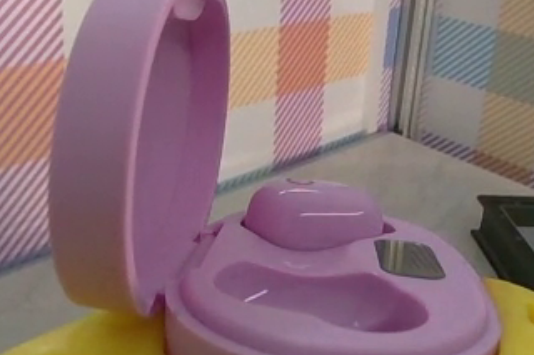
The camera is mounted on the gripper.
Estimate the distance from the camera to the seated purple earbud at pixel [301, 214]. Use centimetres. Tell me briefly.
Around 8.6 cm.

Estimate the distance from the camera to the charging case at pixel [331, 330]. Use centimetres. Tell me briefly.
Around 6.3 cm.

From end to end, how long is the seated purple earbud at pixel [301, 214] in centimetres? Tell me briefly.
About 1.9 cm, I think.

